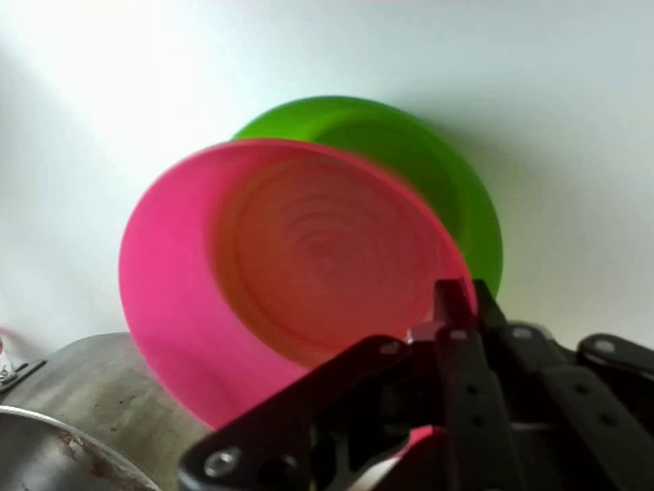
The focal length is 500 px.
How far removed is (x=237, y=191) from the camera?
19.5 cm

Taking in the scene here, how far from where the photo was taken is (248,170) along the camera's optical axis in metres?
0.189

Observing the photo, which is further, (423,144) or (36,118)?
(36,118)

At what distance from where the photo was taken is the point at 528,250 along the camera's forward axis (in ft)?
0.714

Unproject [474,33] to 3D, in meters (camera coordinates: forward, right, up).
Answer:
(0.187, 0.056, 0.081)

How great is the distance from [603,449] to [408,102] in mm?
160

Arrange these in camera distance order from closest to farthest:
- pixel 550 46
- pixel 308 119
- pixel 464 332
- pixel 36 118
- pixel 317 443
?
pixel 317 443 → pixel 464 332 → pixel 550 46 → pixel 308 119 → pixel 36 118

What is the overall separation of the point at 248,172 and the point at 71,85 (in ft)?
0.383

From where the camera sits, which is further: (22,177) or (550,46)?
(22,177)

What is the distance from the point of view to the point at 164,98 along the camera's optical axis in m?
0.236

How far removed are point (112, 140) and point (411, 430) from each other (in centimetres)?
20.5

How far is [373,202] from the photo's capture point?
18.6cm

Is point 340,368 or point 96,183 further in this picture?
point 96,183

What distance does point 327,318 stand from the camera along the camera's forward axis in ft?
0.714

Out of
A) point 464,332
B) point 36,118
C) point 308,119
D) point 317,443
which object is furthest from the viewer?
point 36,118

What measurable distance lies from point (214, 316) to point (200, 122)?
90mm

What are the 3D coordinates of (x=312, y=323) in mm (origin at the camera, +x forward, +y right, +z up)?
(220, -6, -34)

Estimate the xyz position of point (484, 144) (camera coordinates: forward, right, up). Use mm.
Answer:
(203, 66, 42)

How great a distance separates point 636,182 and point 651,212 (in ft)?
0.049

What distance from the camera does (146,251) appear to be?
7.43 inches

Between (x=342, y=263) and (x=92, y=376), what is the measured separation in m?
0.148

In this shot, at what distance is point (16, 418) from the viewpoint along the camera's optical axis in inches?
12.30

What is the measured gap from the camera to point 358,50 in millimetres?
202
